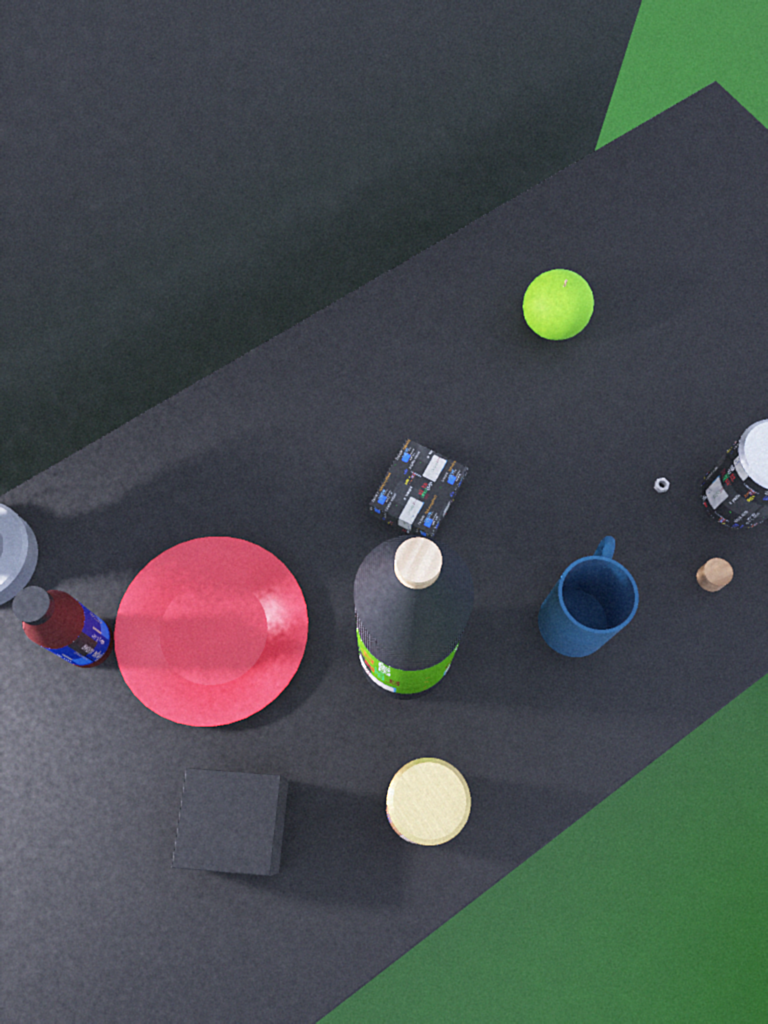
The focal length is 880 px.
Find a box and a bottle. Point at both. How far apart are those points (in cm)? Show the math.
Box: at (417, 490), depth ~ 88.8 cm
Bottle: at (63, 626), depth ~ 74.6 cm
Gap in the image plane ~ 32.7 cm
Depth gap = 88.8 - 74.6 = 14.2 cm
Distance = sqrt(gap in the image plane**2 + depth gap**2) = sqrt(32.7**2 + 14.2**2) = 35.7 cm
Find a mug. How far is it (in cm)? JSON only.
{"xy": [589, 602], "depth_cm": 87.5}
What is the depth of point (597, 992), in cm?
133.8
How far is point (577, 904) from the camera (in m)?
1.381
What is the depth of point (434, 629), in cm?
61.4
